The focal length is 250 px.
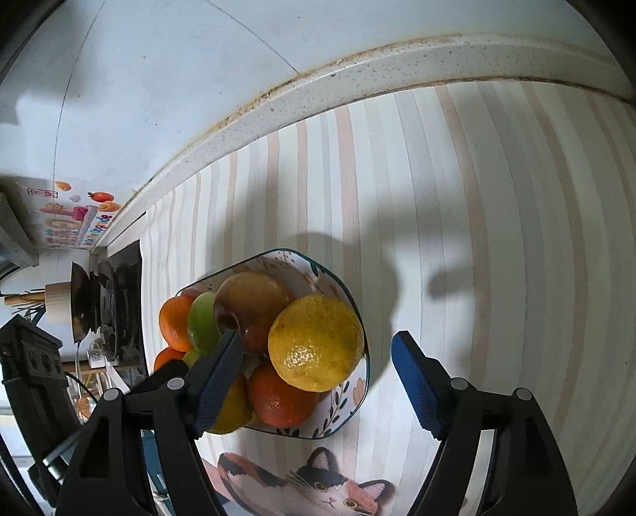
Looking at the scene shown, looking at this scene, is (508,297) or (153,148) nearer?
(508,297)

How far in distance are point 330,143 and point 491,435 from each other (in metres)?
0.278

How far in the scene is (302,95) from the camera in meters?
0.181

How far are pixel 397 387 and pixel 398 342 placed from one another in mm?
84

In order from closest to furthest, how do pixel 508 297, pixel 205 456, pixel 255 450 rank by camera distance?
pixel 508 297, pixel 255 450, pixel 205 456

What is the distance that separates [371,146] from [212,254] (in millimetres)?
211

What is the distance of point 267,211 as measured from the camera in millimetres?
232

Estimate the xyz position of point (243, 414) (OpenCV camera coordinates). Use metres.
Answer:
(-0.058, 0.114, 0.164)

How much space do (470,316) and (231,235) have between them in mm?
240

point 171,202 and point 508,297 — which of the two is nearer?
point 508,297

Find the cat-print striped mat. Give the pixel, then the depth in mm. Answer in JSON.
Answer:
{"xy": [457, 238], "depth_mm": 146}

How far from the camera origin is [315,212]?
204 mm

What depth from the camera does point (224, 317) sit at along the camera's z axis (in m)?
0.161

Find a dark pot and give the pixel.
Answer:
[82, 306]

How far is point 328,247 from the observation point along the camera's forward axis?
0.197m

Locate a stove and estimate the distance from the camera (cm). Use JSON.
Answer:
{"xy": [119, 302], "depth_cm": 42.6}

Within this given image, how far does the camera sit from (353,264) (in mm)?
185

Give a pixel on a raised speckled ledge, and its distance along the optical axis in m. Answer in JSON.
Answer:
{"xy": [358, 79], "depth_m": 0.160}

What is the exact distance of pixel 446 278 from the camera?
0.149m

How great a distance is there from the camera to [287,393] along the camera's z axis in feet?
0.482

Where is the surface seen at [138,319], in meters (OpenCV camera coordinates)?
(-0.373, 0.104, 0.412)
